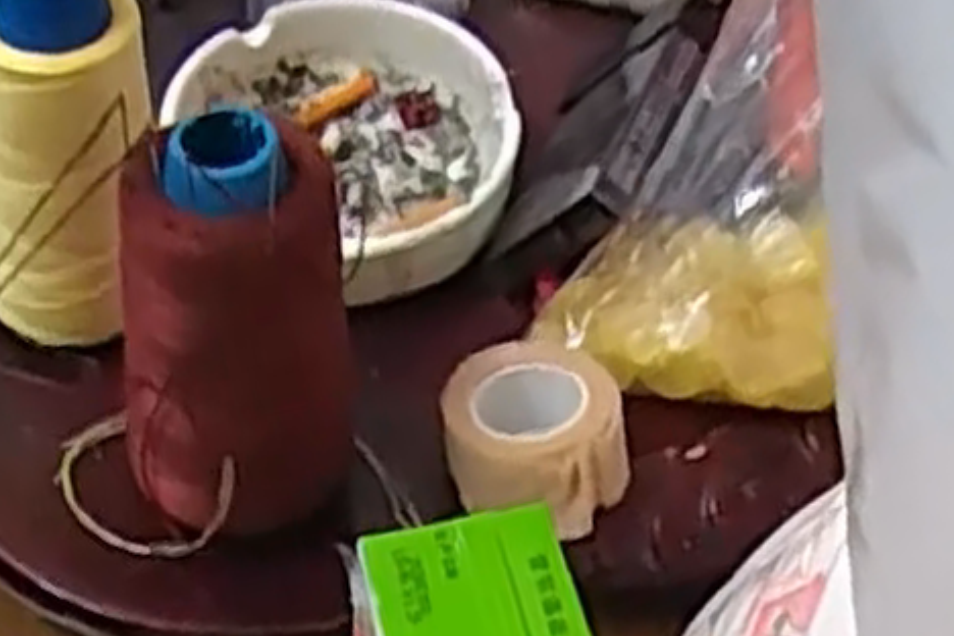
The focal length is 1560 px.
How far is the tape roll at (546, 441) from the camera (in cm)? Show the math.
Endpoints: (560, 343), (560, 540)
Physical size ≈ 5.0 cm
Size in the image = 540 − 343 = 197 px
Distance = focal length × physical size ÷ size in the image = 1560 × 5.0 ÷ 197 = 39.6 cm
